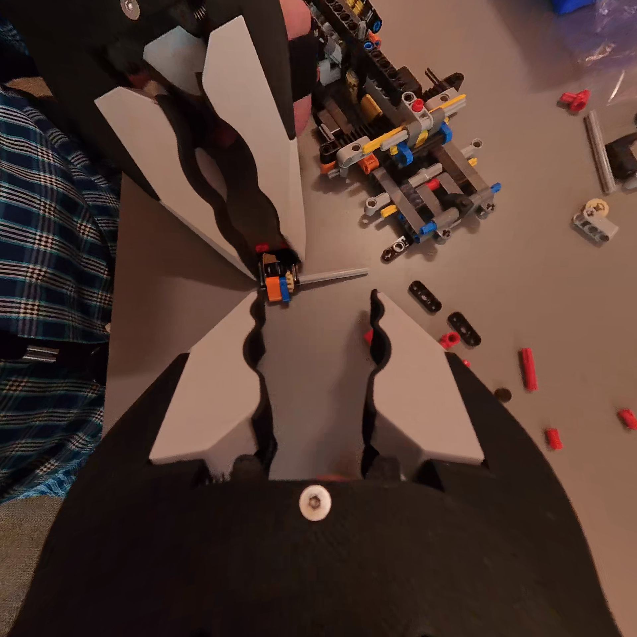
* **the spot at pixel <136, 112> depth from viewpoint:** 0.111 meters
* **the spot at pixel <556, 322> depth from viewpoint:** 0.160 meters
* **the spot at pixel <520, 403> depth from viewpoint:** 0.155 meters
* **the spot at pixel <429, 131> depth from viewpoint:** 0.153 meters
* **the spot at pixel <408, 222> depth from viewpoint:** 0.163 meters
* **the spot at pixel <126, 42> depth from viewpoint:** 0.100 meters
